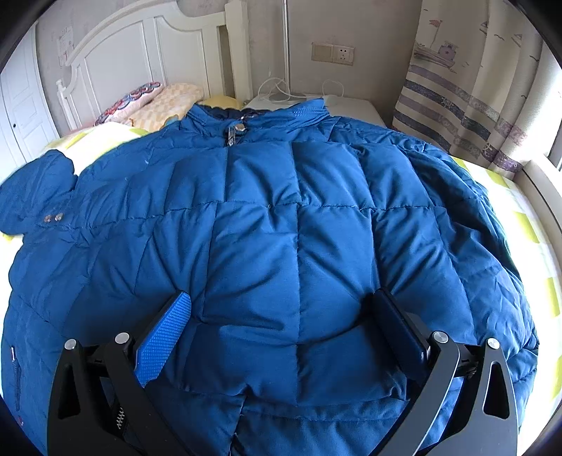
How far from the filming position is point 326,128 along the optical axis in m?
0.207

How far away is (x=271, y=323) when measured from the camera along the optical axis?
87mm

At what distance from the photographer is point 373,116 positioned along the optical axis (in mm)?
657

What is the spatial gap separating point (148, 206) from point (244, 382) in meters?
0.125

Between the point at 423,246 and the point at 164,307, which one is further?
the point at 423,246

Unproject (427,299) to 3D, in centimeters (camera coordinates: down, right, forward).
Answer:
(3.3, 7.1, 8.5)

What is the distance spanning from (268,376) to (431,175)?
0.547 ft

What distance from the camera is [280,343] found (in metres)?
0.085

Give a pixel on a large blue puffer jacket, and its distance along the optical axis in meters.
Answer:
[267, 225], 0.113 meters

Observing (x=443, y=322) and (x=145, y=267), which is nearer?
(x=443, y=322)

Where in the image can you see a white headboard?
(148,46)

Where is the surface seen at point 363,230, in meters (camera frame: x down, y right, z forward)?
(-0.001, 0.044, 0.111)

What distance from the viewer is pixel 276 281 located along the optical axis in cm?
9.7

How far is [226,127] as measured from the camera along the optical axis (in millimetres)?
212

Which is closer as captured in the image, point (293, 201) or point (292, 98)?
point (293, 201)

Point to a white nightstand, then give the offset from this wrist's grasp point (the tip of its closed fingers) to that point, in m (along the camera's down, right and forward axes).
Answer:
(351,105), offset (-0.529, 0.270, 0.580)

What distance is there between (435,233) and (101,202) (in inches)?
9.70

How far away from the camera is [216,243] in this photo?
109 mm

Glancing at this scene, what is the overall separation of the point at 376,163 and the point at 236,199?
0.325 feet

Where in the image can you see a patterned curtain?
(474, 88)

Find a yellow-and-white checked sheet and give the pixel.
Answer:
[527, 225]

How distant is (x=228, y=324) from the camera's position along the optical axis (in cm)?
8.9
